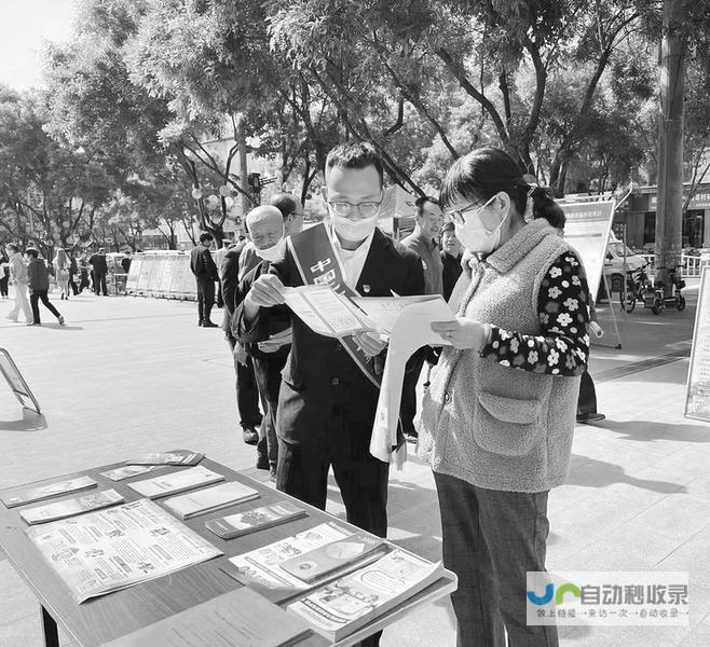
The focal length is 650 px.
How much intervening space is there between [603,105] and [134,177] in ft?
74.0

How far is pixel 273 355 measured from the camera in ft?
13.1

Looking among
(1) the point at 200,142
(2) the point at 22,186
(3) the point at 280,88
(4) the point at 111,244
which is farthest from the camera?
(4) the point at 111,244

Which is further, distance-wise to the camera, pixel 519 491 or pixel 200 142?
pixel 200 142

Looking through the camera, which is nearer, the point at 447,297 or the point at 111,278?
the point at 447,297

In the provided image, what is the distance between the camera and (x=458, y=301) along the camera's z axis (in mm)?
1995

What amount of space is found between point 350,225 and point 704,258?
5398mm

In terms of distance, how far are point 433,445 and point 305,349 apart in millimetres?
590

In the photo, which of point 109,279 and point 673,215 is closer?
point 673,215

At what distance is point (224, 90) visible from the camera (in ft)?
37.3

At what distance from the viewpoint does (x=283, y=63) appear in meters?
11.3

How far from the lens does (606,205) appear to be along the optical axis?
8547 mm

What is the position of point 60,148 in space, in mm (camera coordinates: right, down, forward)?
(-12415, -7404, 27406)

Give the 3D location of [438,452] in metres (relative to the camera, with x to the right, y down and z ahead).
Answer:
(0.24, 0.38, 1.89)

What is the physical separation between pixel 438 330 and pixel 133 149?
19727 millimetres

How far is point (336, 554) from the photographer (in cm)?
152

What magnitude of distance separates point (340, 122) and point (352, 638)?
15.9 meters

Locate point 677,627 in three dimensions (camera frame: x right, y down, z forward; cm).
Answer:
(129, 122, 261)

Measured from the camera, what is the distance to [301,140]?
17734 millimetres

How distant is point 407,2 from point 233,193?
57.6 feet

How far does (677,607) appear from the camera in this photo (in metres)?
2.78

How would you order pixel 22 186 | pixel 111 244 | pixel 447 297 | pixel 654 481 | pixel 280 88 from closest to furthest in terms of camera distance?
pixel 654 481 → pixel 447 297 → pixel 280 88 → pixel 22 186 → pixel 111 244

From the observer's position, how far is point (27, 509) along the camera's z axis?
70.6 inches
